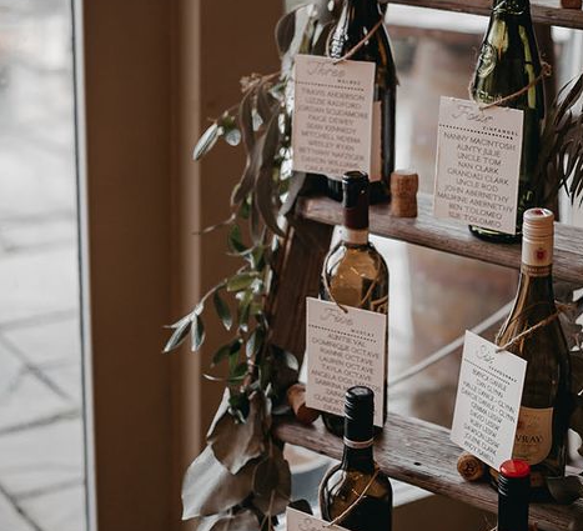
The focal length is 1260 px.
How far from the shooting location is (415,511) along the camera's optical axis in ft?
7.73

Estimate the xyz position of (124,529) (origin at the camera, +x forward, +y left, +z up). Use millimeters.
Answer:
(2055, 272, -428)

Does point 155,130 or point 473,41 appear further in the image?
point 473,41

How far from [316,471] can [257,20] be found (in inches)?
32.4

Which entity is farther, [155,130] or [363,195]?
[155,130]

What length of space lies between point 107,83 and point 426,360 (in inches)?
31.5

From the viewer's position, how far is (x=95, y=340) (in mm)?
1947

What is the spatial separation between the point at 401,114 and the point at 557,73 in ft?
0.96

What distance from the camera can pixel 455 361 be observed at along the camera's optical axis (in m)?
2.50

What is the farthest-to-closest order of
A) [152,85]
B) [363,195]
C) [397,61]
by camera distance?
[397,61] → [152,85] → [363,195]

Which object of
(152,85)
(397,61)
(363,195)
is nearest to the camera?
(363,195)

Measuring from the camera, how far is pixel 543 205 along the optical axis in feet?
4.35

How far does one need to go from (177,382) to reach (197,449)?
0.36 feet

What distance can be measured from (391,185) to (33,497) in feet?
2.93

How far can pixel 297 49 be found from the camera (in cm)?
153

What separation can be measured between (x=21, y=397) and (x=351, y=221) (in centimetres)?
79

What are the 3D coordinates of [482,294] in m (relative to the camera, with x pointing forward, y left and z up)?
(2.47, -0.37, -0.06)

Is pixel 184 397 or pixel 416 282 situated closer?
pixel 184 397

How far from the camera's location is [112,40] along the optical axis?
1.83 metres

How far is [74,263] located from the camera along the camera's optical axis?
194cm

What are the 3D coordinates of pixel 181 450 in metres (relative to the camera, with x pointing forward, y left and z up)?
(2.06, 0.18, -0.30)

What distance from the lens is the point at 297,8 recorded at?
60.2 inches

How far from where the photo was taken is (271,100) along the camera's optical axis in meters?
1.54
